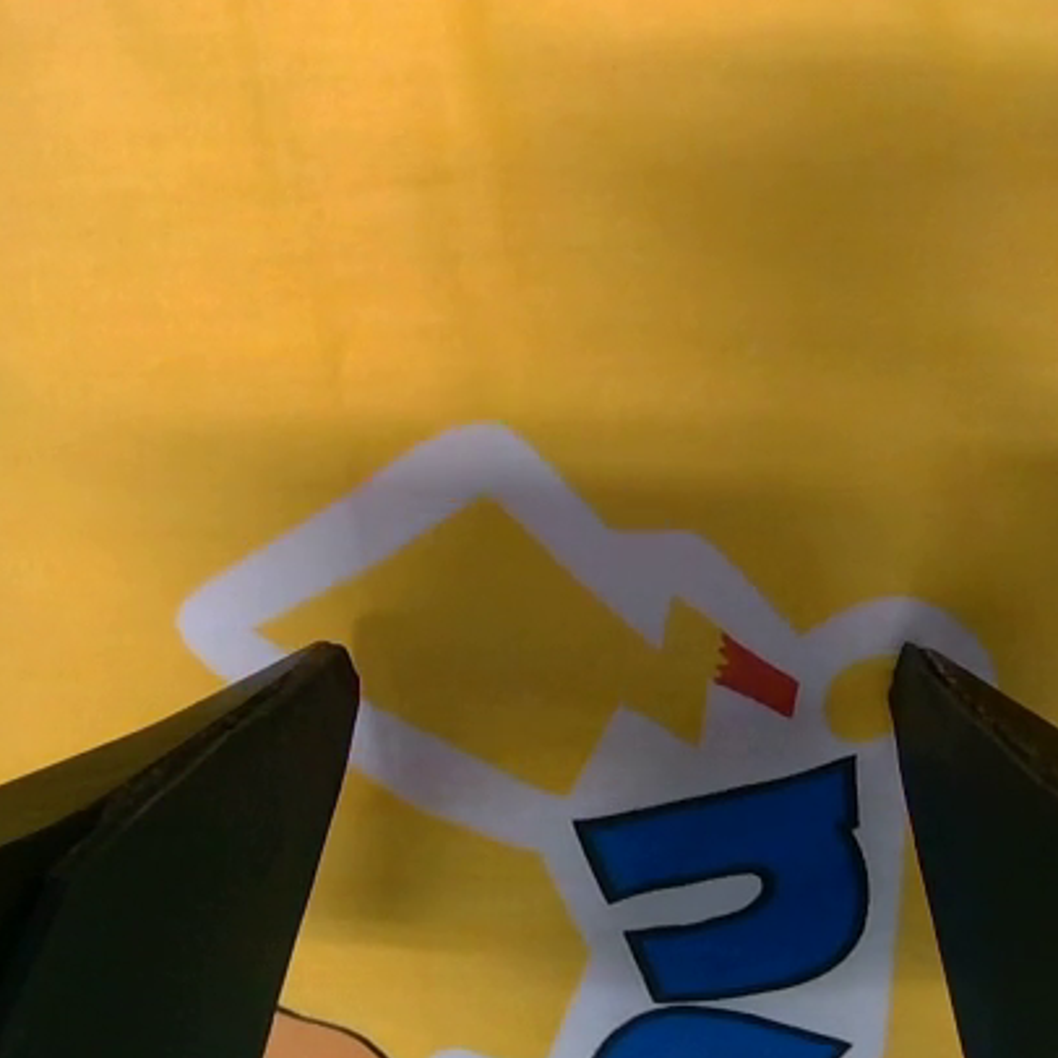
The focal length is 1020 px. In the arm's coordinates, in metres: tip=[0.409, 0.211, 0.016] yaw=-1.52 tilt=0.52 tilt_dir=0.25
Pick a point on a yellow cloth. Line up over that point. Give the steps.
Yellow cloth: at (1020, 277)
Where the gripper would land: (622, 673)
Error right in the picture ≈ 0.049 m
Error up in the picture ≈ 0.058 m
Picture right, in the arm's axes = (cos(yaw), sin(yaw)) = (cos(-1.52), sin(-1.52)) = (0.051, -0.999)
Picture up, in the arm's axes = (-sin(yaw), cos(yaw)) = (0.999, 0.051)
Move = error right × picture right + error up × picture up = 0.049 × (0.051, -0.999) + 0.058 × (0.999, 0.051) = (0.060, -0.046) m
Goal = tip + move = (0.409, 0.211) + (0.060, -0.046) = (0.469, 0.165) m
Distance to move = √(0.060² + (-0.046)²) = 0.076 m
Lined up to begin with (within 0.02 m)? 0.076 ≥ 0.02, so no
